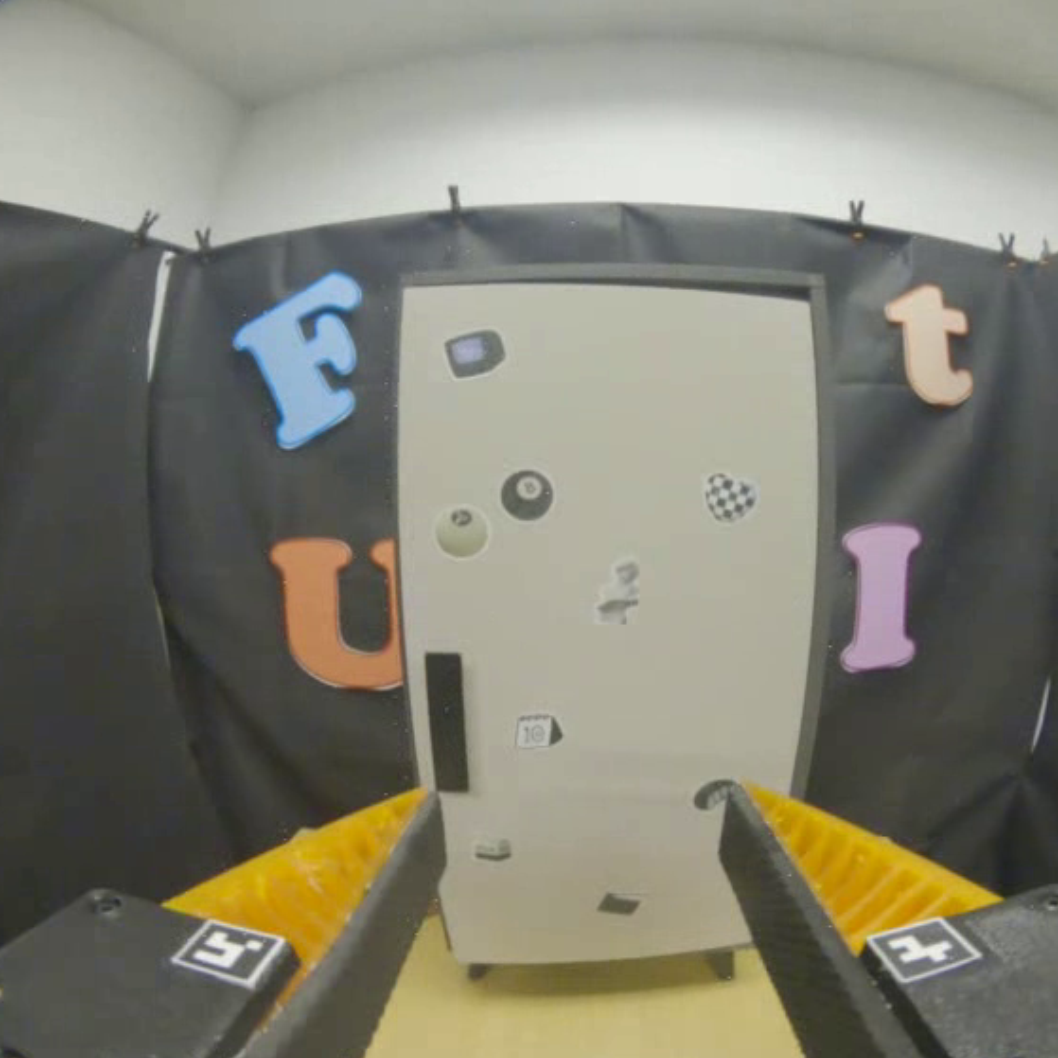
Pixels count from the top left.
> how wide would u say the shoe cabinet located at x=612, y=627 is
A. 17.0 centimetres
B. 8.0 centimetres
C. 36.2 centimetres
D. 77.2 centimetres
C. 36.2 centimetres
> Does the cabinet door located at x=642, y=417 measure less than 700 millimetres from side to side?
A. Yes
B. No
A. Yes
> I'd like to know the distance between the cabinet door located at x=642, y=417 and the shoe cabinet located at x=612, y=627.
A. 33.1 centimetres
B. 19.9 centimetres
B. 19.9 centimetres
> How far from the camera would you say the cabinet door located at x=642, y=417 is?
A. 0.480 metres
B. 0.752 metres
A. 0.480 metres
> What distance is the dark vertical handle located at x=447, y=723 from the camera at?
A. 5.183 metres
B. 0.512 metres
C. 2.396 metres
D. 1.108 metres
B. 0.512 metres
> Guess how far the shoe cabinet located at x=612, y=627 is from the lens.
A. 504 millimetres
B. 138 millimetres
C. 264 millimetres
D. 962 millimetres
A. 504 millimetres
